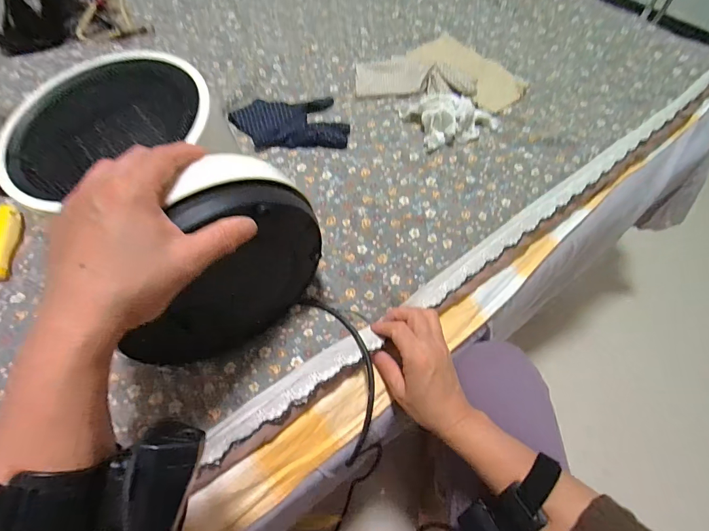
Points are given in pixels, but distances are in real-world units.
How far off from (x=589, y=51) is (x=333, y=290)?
23.34 inches

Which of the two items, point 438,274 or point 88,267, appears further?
point 438,274

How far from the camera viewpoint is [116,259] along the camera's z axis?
0.197 m

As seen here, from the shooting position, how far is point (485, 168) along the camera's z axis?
473 millimetres

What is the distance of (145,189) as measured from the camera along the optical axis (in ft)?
0.702

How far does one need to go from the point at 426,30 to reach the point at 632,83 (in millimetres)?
337

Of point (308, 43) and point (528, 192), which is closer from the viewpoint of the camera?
point (528, 192)

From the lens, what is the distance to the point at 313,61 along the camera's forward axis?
0.592m

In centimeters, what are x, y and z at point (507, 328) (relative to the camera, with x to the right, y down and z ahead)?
(29.1, 12.0, 69.0)

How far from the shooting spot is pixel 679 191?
0.693m

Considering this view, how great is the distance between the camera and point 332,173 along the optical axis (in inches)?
18.22

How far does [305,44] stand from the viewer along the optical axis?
615 mm

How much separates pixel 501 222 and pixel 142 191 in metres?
0.383

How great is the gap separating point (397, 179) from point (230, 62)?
355mm

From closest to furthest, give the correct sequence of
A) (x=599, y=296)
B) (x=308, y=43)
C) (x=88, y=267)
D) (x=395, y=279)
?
(x=88, y=267), (x=395, y=279), (x=308, y=43), (x=599, y=296)

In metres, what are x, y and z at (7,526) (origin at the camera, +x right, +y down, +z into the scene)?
(-0.156, 0.117, 0.163)

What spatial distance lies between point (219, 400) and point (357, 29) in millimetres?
637

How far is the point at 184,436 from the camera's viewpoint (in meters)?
0.214

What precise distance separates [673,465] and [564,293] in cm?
58.6

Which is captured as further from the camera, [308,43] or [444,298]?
[308,43]

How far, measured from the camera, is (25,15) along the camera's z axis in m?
0.632

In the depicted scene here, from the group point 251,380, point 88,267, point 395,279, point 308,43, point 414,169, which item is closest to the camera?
point 88,267

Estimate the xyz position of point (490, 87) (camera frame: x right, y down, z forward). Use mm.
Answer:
(199, -262, 534)
